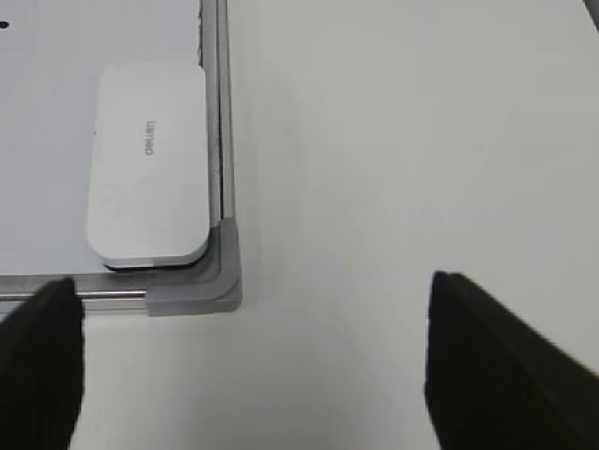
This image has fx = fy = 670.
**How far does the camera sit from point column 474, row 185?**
41.1 centimeters.

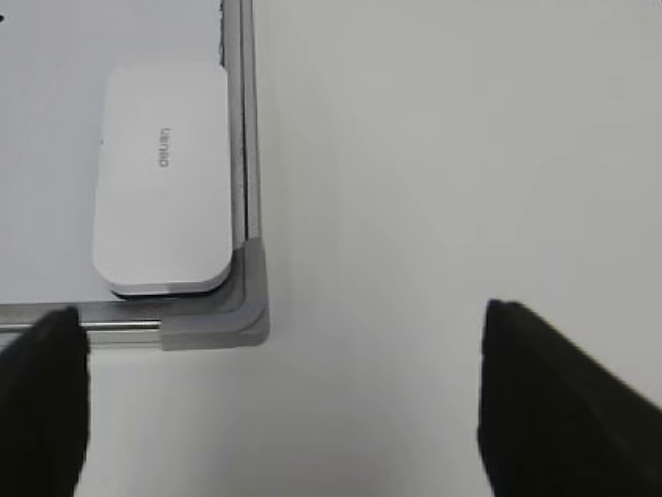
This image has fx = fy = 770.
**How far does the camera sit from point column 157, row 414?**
33.2 centimeters.

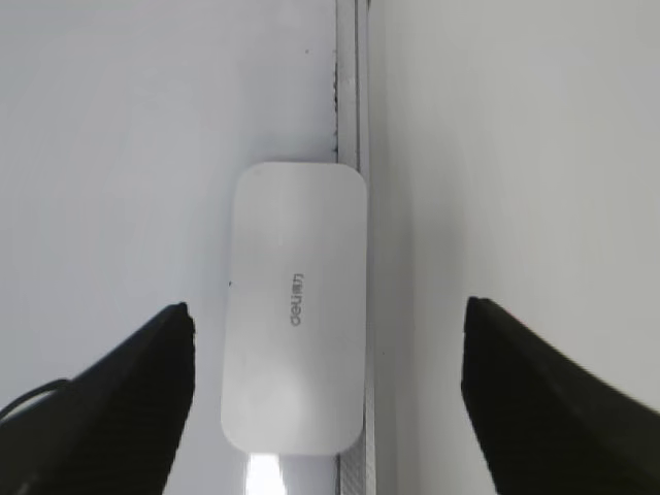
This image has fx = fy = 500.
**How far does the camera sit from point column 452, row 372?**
26.7 centimeters.

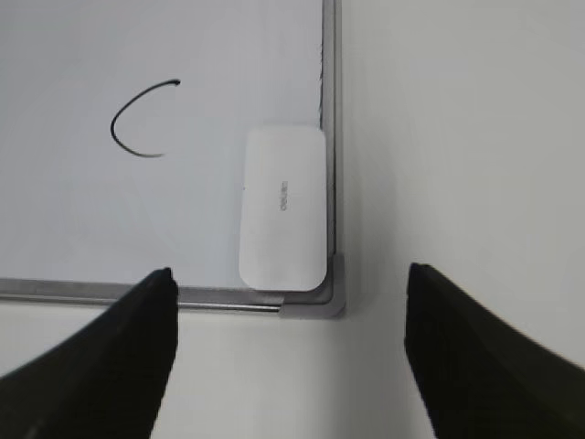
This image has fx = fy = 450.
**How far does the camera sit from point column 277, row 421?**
30.6 centimeters.

